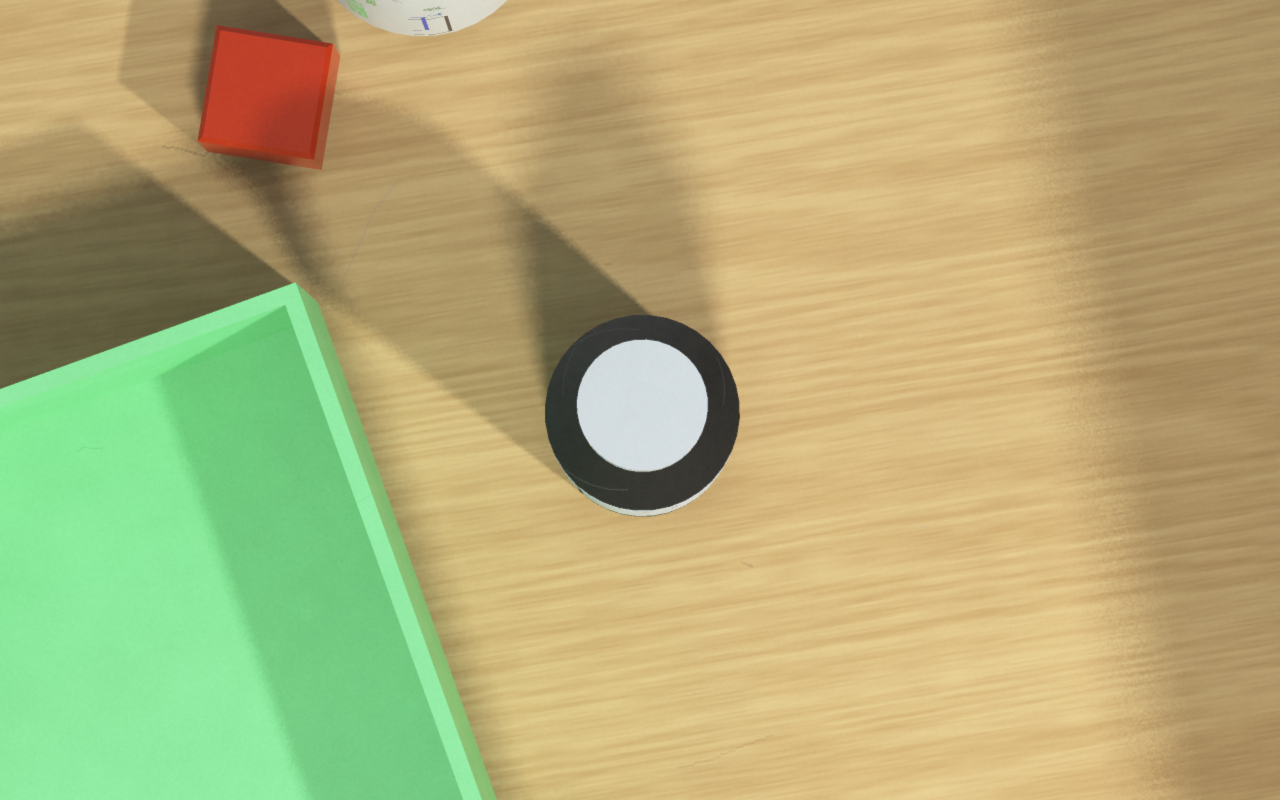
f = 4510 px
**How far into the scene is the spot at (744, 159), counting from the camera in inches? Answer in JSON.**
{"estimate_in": 46.1}

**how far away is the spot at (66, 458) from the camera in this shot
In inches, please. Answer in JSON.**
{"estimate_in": 45.8}

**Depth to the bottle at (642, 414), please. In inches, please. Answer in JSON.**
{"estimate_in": 40.7}

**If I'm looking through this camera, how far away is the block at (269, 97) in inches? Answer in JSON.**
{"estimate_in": 44.9}

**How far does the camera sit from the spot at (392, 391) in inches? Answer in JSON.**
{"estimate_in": 46.0}

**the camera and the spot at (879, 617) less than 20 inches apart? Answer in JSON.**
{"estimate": false}

